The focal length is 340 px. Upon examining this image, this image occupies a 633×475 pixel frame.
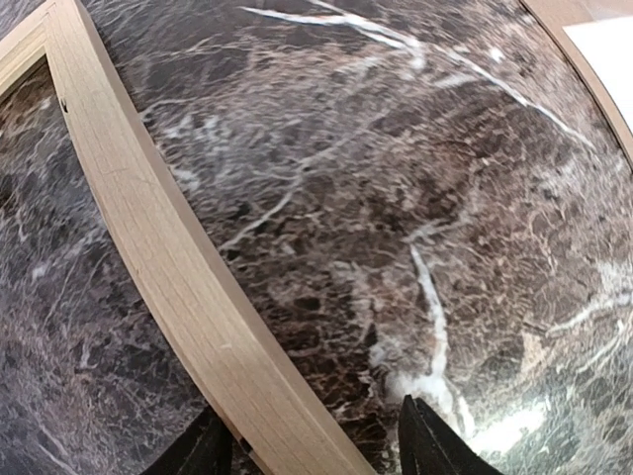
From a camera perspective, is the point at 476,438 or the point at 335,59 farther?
the point at 335,59

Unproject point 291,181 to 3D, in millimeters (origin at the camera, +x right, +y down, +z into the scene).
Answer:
(-6, -19, 111)

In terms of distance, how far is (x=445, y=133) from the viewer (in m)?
0.113

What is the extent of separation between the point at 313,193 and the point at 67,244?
96mm

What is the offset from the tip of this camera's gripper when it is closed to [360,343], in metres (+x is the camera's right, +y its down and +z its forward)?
(0.014, -0.021, 0.010)

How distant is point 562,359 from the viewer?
9.9 cm

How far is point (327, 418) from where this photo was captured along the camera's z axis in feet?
0.310

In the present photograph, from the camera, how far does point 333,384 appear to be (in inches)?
3.96

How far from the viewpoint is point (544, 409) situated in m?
0.097

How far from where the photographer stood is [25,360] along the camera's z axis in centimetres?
10.1

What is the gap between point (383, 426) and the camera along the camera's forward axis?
0.098 meters

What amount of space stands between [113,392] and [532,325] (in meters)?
0.154

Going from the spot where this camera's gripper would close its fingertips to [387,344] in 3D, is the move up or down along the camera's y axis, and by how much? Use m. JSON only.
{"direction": "up", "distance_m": 0.020}

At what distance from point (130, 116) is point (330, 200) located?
0.078 meters

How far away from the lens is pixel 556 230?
10.7 cm

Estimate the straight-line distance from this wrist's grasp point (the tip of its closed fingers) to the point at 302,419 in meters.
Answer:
0.008

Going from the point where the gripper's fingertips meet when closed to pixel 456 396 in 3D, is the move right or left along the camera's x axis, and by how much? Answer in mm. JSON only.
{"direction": "right", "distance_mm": 48}

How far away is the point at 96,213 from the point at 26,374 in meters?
0.078

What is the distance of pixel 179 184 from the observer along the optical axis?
111 mm

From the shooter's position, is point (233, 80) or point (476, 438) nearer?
point (476, 438)

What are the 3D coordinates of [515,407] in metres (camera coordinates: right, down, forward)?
(0.076, 0.061, 0.097)

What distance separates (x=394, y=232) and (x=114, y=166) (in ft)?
0.315

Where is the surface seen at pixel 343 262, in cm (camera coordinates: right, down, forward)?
(1.1, 0.8, 10.7)

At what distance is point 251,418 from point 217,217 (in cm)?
6.4
